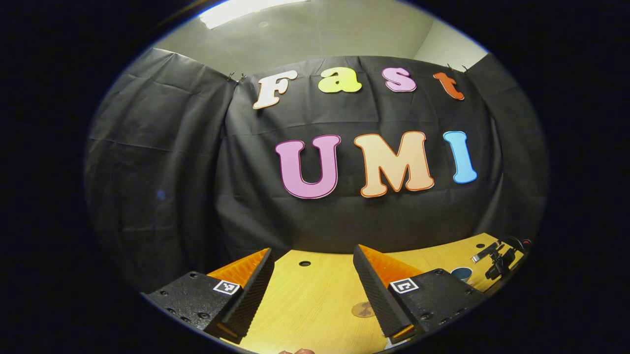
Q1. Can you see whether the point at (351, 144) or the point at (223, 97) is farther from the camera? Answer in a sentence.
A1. Of the point at (351, 144) and the point at (223, 97), the camera is farther from the point at (223, 97).

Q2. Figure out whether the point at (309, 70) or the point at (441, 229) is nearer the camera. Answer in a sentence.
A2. In the depth comparison of the point at (441, 229) and the point at (309, 70), the closer one is the point at (441, 229).

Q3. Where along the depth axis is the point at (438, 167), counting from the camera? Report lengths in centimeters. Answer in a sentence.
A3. The depth of the point at (438, 167) is 56.1 centimeters.

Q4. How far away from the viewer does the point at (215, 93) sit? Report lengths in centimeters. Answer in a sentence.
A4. The scene depth at the point at (215, 93) is 72.7 centimeters.

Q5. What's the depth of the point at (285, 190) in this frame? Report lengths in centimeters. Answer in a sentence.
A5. Seen from the camera, the point at (285, 190) lies at a depth of 70.0 centimeters.

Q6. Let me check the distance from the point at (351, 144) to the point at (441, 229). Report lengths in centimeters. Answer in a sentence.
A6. The estimated distance from the point at (441, 229) to the point at (351, 144) is 63.9 centimeters.

